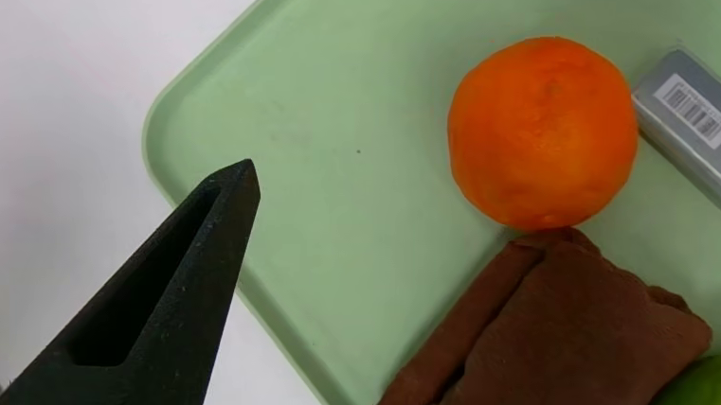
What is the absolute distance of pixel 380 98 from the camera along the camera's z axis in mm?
300

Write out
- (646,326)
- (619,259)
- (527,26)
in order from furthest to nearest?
(527,26) → (619,259) → (646,326)

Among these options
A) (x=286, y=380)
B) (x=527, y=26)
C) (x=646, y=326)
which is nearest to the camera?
(x=646, y=326)

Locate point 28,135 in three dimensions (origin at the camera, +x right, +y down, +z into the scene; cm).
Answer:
(-17.9, -3.6, 35.9)

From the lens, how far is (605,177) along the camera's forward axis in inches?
8.37

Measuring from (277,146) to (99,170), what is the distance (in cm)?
10.2

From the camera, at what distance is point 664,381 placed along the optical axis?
212mm

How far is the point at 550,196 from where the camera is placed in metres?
0.211

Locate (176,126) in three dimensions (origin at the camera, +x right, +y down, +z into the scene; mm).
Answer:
(-93, -39, 331)

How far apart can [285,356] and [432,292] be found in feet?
0.244

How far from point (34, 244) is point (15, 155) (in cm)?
5.1

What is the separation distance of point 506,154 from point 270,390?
0.560 feet

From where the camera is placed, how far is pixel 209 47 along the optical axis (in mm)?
320

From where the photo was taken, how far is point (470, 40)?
289mm

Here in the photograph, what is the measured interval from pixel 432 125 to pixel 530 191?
9.0 centimetres

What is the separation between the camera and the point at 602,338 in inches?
8.00

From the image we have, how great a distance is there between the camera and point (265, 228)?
31.1 centimetres

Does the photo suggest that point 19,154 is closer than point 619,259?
No

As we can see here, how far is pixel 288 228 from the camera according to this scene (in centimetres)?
30.8

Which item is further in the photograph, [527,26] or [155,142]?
[155,142]

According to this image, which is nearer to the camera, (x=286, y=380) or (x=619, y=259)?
(x=619, y=259)

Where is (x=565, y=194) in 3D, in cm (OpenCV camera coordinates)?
(7.3, -0.3, 21.1)

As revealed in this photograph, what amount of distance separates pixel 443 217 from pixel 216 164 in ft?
0.393
